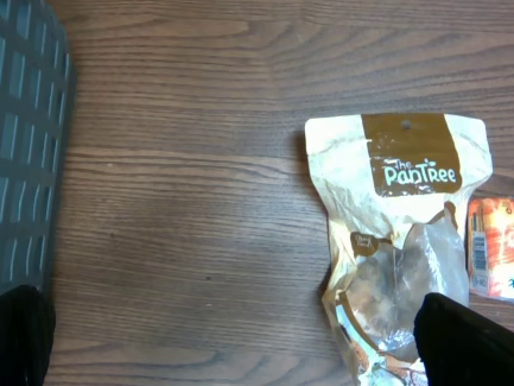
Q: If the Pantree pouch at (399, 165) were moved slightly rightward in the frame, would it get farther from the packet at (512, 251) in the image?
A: no
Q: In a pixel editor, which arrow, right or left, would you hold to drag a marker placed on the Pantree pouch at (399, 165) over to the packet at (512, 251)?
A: right
